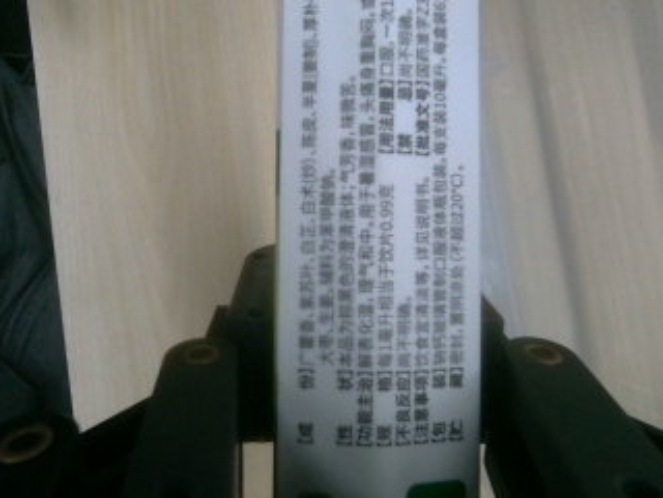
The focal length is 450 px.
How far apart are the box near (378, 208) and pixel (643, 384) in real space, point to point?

0.306 meters

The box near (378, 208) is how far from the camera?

0.069 meters

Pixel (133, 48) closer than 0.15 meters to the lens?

nope

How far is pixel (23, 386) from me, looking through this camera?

0.330 meters

